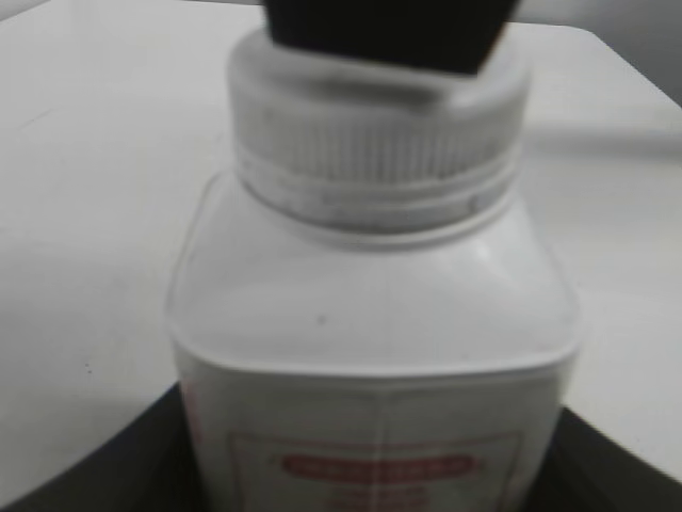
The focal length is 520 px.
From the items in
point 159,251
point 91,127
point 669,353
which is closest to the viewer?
point 669,353

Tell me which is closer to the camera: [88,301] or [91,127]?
[88,301]

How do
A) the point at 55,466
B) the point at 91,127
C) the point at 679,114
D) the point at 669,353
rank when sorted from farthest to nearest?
the point at 679,114, the point at 91,127, the point at 669,353, the point at 55,466

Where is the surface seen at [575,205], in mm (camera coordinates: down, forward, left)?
(-17, 277, -123)

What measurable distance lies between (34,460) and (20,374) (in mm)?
35

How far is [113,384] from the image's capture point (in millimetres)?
173

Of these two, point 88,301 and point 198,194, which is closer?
point 88,301

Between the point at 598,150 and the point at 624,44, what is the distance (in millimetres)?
340

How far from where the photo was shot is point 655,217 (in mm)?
272

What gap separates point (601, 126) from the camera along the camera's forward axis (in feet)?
1.19

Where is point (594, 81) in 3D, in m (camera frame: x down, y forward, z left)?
(-0.128, 0.431, -0.206)

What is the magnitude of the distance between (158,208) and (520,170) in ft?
0.66

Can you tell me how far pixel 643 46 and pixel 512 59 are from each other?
231mm

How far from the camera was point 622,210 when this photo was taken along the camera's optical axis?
275 mm

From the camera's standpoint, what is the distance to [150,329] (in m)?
0.19

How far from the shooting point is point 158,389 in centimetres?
17.2

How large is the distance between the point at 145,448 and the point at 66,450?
0.10 metres

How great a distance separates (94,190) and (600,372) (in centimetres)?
24.2

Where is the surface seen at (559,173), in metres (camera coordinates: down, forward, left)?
(-0.038, 0.304, -0.126)

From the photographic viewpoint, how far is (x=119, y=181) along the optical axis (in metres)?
0.28

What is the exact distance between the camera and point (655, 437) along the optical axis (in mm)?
166

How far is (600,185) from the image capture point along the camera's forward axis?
0.29m

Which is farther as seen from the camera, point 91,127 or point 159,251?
point 91,127
